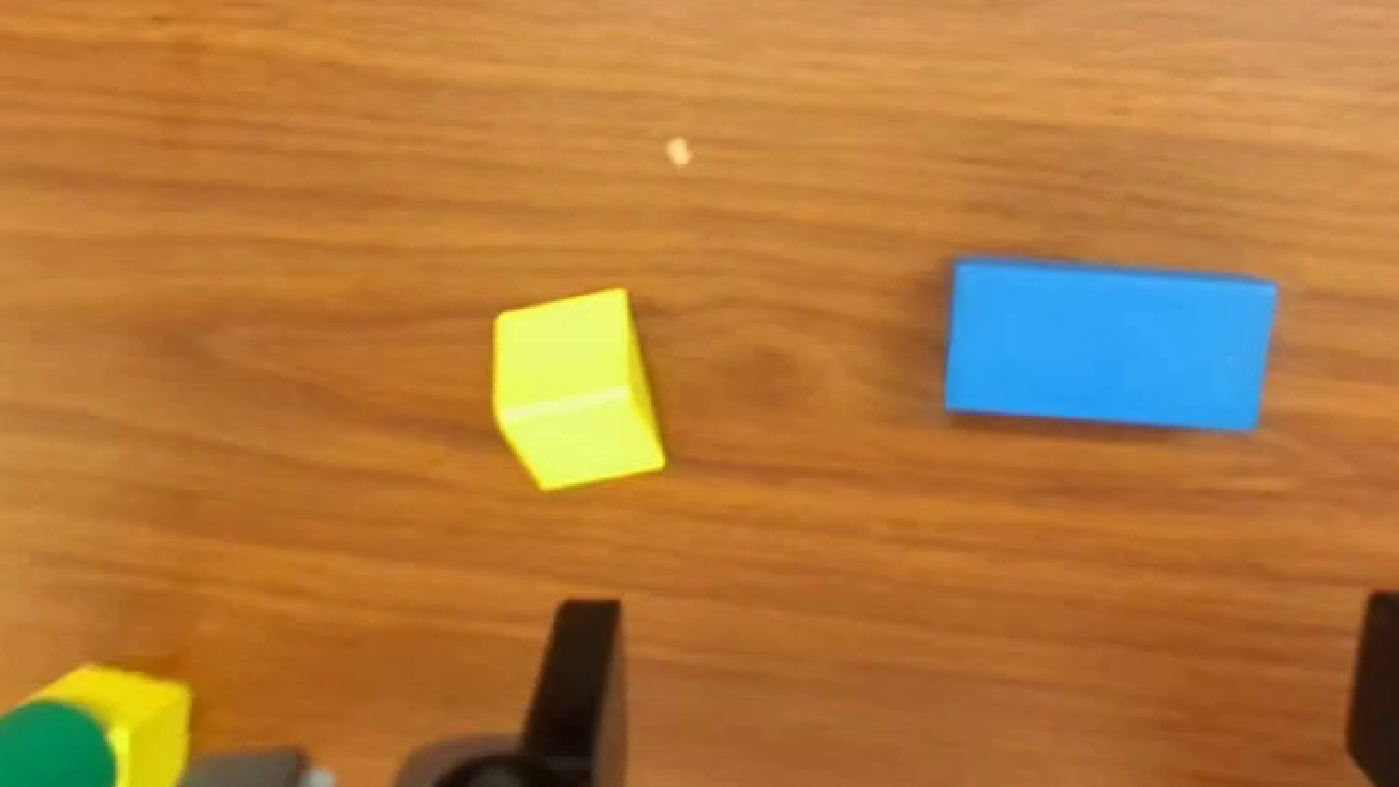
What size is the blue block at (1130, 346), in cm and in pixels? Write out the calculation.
True size ≈ 6.2 cm
Edges: (950, 333), (1265, 356)
Apparent size = sqrt((1265 - 950)^2 + (356 - 333)^2) = 316 px
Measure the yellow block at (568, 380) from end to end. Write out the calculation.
True size ≈ 4.1 cm
Edges: (552, 301), (590, 480)
Apparent size = sqrt((590 - 552)^2 + (480 - 301)^2) = 183 px
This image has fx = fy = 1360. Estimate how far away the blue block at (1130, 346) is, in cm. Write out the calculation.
Distance = focal length * true size / apparent size = 1360 * 6.2 / 316 = 26.7 cm
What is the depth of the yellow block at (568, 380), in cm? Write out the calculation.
Distance = focal length * true size / apparent size = 1360 * 4.1 / 183 = 30.5 cm
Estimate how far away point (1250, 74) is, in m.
0.28
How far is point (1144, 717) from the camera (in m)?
0.31
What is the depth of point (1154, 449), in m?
0.30
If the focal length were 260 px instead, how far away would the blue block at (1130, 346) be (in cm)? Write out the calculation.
Distance = focal length * true size / apparent size = 260 * 6.2 / 316 = 5.1 cm
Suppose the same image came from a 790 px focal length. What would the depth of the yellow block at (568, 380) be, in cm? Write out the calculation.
Distance = focal length * true size / apparent size = 790 * 4.1 / 183 = 17.7 cm
